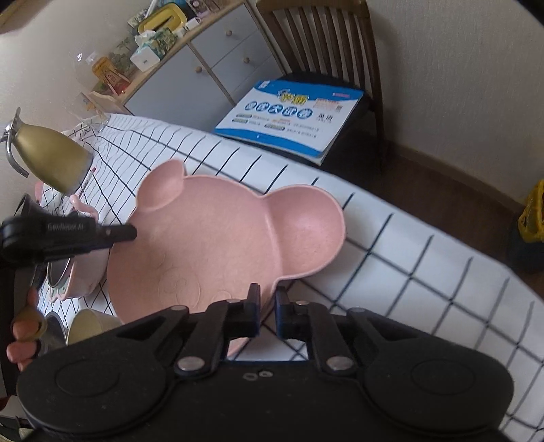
the wooden chair at [326, 51] depth (from camera): 65.7 centimeters.
the pink bear-shaped divided plate at [211, 238] depth: 19.9 centimeters.
depth to the surface at [191, 210]: 21.1 centimeters.
the cream bowl at [88, 324] observed depth: 22.9 centimeters.
measured depth of the blue booklet at [289, 115]: 68.3 centimeters.
sensor-to-checked tablecloth at [390, 272] distance: 16.7 centimeters.
the surface at [380, 222] z distance from camera: 18.4 centimeters.
